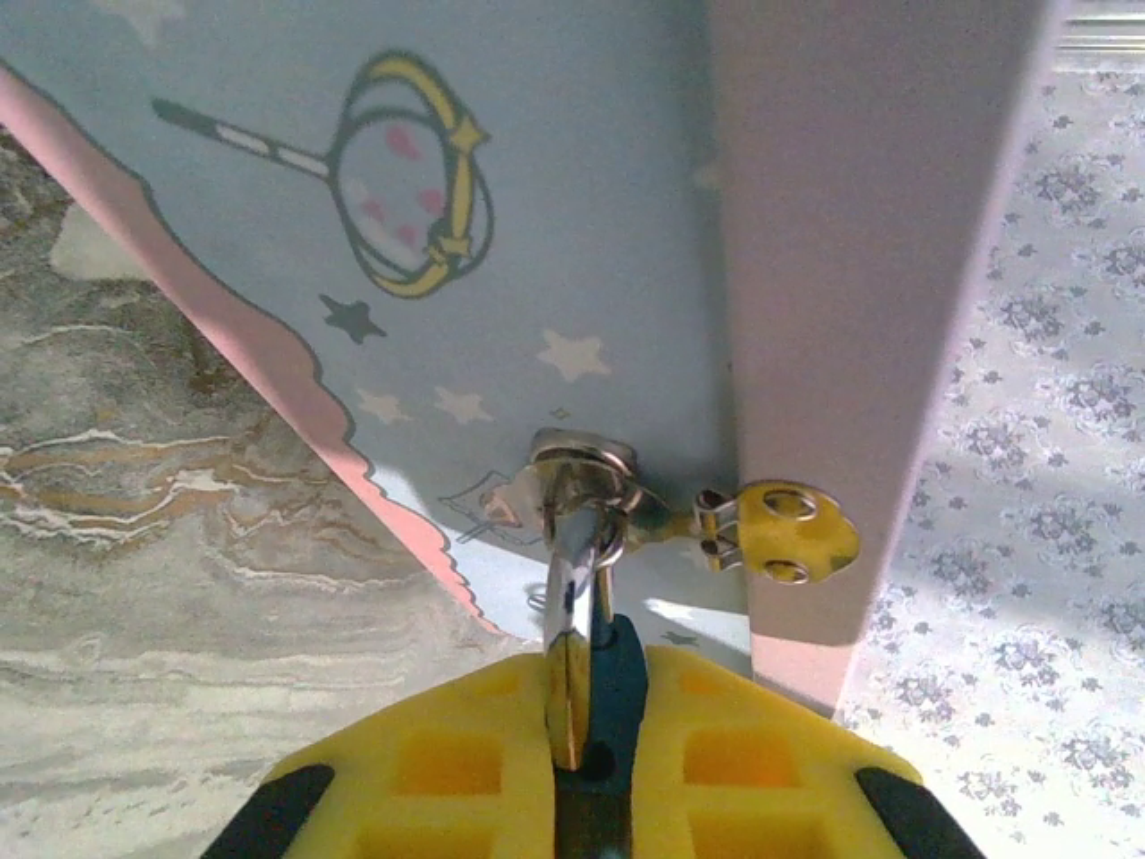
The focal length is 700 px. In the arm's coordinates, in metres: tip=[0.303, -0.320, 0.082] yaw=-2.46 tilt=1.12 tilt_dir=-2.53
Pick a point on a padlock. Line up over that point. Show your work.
Padlock: at (619, 689)
Spot straight below the gripper: (246, 555)
Gap right in the picture ≈ -0.008 m, after correcting for the viewing angle (in raw pixels, the point is right of the landing spot)
Gap up in the picture ≈ 0.013 m, after correcting for the viewing angle (in raw pixels, the point is below the landing spot)
Picture right, in the arm's axes = (cos(yaw), sin(yaw)) = (cos(-2.46), sin(-2.46)) = (-0.777, -0.630)
Picture up, in the arm's axes = (-sin(yaw), cos(yaw)) = (0.630, -0.777)
Move = gap right × picture right + gap up × picture up = -0.008 × (-0.777, -0.630) + 0.013 × (0.630, -0.777) = (0.014, -0.005) m
Goal = tip + move = (0.303, -0.320) + (0.014, -0.005) = (0.317, -0.325) m
Distance to move = √(0.014² + (-0.005)²) = 0.015 m
Lined up before moving (within 0.02 m)? 0.015 < 0.02, so yes
